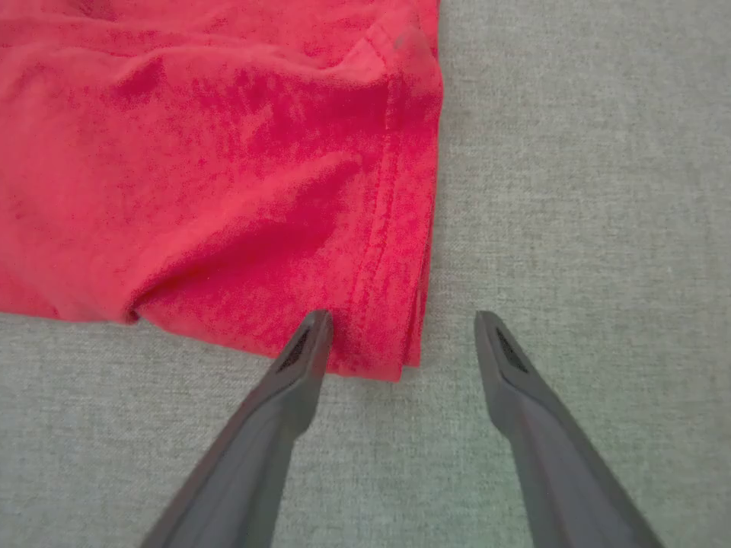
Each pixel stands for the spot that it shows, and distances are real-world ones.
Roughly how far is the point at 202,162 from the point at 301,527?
0.369 feet

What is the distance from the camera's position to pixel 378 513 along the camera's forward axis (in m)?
0.109

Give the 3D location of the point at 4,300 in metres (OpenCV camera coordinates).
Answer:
(-0.110, 0.008, 0.122)

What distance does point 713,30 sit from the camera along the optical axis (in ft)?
0.446

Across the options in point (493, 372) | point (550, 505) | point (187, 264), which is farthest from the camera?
point (187, 264)

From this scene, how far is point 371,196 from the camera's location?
11.5 centimetres

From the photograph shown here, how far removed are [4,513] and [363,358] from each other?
121 mm

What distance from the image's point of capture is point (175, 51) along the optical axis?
0.385 feet

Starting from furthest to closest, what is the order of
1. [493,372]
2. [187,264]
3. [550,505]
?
[187,264]
[493,372]
[550,505]

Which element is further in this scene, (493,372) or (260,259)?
(260,259)

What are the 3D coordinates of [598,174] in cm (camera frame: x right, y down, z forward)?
(8.0, -3.4, 12.1)

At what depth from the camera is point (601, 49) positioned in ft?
0.440

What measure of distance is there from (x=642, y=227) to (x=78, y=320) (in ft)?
0.594

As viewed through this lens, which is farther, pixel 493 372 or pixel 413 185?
pixel 413 185

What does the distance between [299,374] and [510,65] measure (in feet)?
0.429

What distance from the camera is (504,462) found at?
0.353 feet

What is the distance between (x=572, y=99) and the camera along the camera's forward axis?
0.128 m

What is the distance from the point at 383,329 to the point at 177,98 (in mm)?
94

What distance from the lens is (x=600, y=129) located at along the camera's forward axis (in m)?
0.125

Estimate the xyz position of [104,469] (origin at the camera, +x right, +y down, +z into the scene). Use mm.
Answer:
(-78, 59, 117)

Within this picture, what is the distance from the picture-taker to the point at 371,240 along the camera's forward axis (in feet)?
0.366

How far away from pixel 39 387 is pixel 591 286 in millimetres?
176
